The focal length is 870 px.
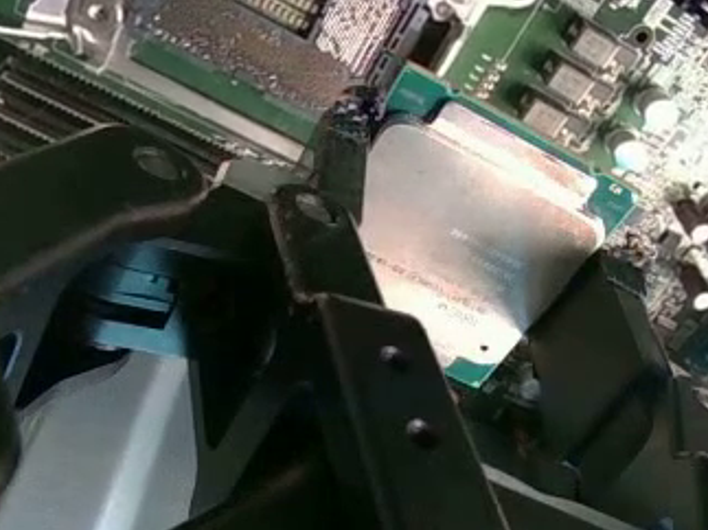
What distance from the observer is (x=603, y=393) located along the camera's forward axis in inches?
5.21

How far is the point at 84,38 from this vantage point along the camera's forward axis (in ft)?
0.683

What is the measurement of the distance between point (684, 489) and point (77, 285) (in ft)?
0.242

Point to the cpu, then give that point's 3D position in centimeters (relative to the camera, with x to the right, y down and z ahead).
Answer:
[481, 220], at (2.1, -0.7, 14.4)

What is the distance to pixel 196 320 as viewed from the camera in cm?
10.9

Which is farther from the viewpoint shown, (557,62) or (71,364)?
(557,62)

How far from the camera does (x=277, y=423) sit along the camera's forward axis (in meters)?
0.092

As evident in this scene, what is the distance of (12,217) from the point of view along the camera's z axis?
88mm

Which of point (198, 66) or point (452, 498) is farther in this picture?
point (198, 66)

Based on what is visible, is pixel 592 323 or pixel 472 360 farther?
pixel 472 360

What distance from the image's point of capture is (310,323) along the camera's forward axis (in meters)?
0.091

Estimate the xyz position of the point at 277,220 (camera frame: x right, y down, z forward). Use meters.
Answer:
(-0.010, -0.006, 0.111)

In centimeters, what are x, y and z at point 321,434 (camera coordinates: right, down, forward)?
(-0.3, 1.6, 8.4)

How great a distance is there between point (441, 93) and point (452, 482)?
0.075 m

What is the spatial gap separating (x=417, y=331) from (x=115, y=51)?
146mm

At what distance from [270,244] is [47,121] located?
5.38 inches

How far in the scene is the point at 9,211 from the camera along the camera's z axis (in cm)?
8.8

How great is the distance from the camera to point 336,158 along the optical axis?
0.438 feet
